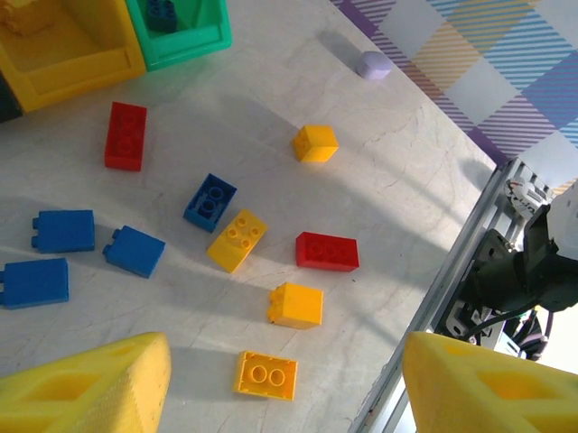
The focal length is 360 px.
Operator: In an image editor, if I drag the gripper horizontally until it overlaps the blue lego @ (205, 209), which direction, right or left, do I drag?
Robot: left
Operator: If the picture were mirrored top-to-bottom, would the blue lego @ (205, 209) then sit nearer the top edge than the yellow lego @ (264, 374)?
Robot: no
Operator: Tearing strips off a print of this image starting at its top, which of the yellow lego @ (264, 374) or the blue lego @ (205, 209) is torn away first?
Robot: the blue lego
